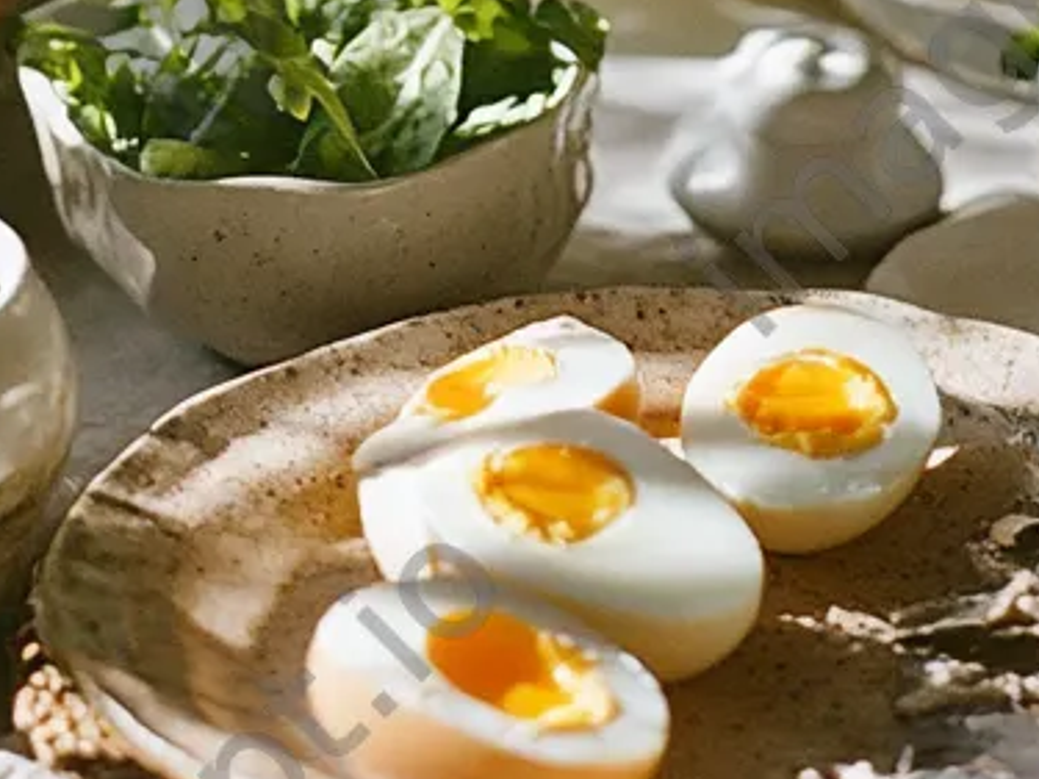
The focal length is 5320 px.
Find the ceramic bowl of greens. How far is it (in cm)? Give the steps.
Location: (320, 131)
Edges: (40, 151), (591, 115)
Size in the image = sqrt((591 - 40)^2 + (151 - 115)^2) = 552 px
True size ≈ 12.5 cm
Distance from the camera = focal length * true size / size in the image = 5320 * 12.5 / 552 = 120.5 cm
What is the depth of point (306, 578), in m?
1.09
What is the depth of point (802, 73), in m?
1.27
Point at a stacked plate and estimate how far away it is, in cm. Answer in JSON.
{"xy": [854, 675], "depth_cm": 107.2}
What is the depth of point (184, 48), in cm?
122.0
